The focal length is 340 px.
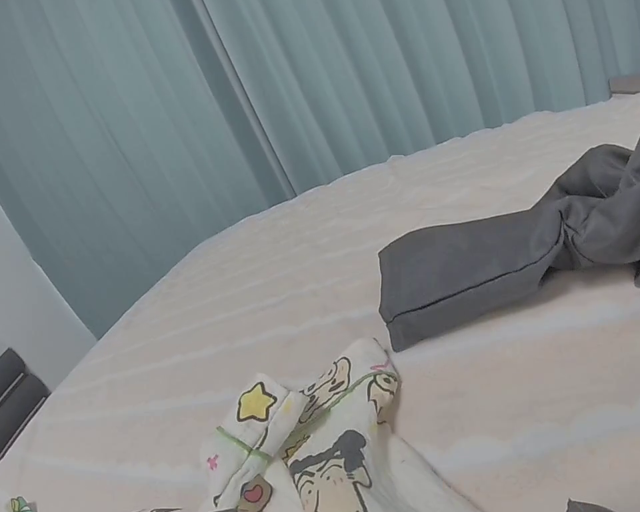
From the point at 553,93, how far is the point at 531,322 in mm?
1315

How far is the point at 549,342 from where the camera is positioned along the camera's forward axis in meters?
0.152

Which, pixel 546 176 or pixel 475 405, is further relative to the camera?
pixel 546 176

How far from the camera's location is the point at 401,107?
1.211m

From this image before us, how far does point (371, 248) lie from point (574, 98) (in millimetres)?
1226

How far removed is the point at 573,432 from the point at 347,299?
0.234 metres

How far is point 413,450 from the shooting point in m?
0.135

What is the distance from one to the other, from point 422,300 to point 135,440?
29.2 cm

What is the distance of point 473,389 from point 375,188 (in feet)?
2.003

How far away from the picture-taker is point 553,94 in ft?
3.503

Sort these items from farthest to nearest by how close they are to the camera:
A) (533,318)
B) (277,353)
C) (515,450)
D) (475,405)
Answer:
1. (277,353)
2. (533,318)
3. (475,405)
4. (515,450)

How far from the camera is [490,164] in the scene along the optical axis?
0.535m

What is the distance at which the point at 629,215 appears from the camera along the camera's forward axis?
0.134 meters

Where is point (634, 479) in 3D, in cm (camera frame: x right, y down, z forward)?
(11.0, 7.4, 7.2)

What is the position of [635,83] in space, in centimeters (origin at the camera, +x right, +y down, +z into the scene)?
(108.3, -72.1, 91.2)

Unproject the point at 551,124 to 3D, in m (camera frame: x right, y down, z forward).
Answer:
(0.501, -0.328, 0.672)

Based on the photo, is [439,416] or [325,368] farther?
[325,368]

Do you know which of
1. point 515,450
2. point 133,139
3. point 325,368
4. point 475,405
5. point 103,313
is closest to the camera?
point 515,450

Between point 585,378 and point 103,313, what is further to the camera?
point 103,313

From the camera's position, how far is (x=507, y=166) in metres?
0.485

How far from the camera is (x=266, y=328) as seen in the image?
0.352 meters

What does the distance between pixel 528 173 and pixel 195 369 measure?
0.476m

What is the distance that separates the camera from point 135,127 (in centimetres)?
149.1
